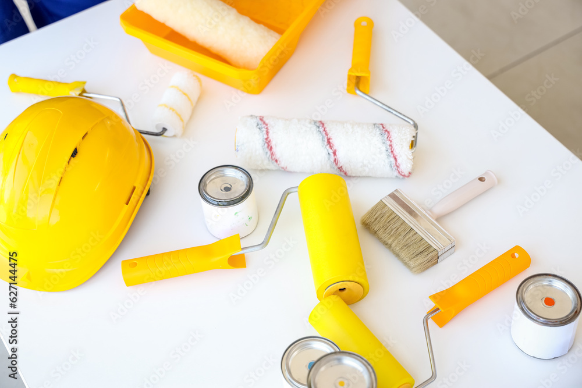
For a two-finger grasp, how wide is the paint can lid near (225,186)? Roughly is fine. 0.07 m
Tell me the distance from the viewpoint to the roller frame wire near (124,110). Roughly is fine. 1.17 m
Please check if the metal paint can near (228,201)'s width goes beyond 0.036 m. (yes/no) yes
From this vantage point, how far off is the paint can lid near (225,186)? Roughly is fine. 1.02 m
